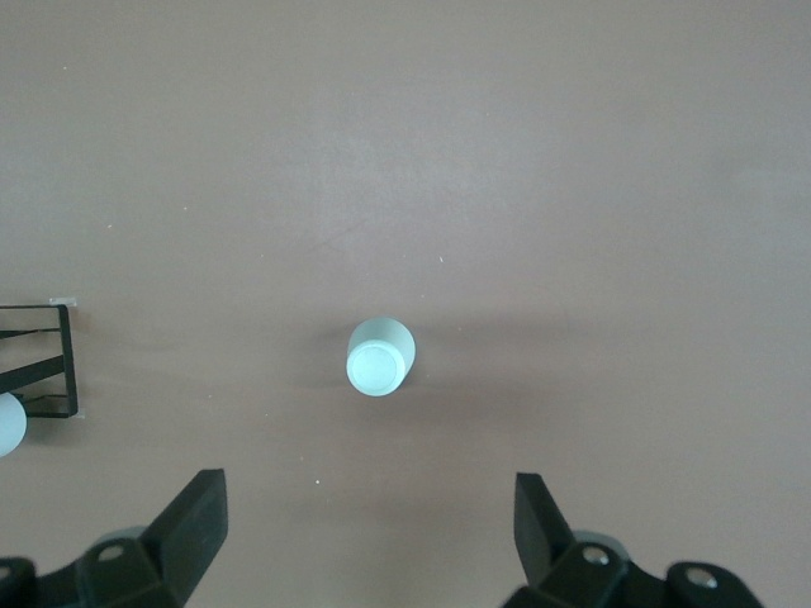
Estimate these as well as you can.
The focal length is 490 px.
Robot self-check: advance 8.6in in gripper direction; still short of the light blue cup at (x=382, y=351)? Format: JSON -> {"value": true}
